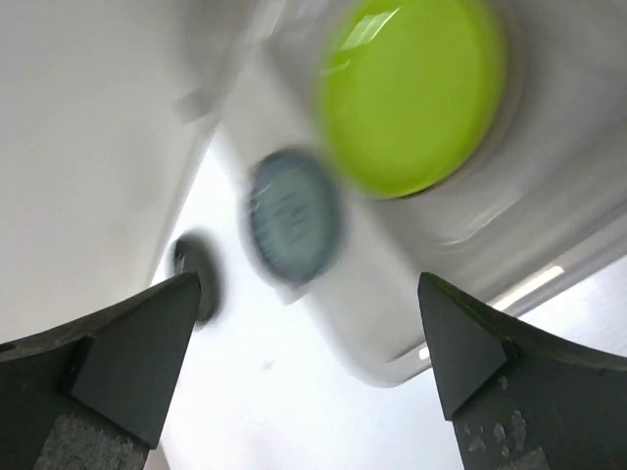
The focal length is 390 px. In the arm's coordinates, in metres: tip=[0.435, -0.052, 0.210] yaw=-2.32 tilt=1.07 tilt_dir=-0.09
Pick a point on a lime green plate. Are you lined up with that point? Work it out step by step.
Lime green plate: at (412, 73)
Spot straight below the gripper: (509, 242)
Gap right in the image ≈ -0.059 m
Gap up in the image ≈ 0.121 m
Image right, in the arm's axes = (cos(yaw), sin(yaw)) = (cos(-2.32), sin(-2.32)) = (-0.681, -0.732)
Image up, in the arm's axes = (-sin(yaw), cos(yaw)) = (0.732, -0.681)
Move = gap right × image right + gap up × image up = -0.059 × (-0.681, -0.732) + 0.121 × (0.732, -0.681) = (0.129, -0.039) m
Goal = tip + move = (0.435, -0.052) + (0.129, -0.039) = (0.564, -0.091) m
Distance to move = √(0.129² + (-0.039)²) = 0.135 m
Lined up (within 0.02 m)? 0.135 ≥ 0.02, so no
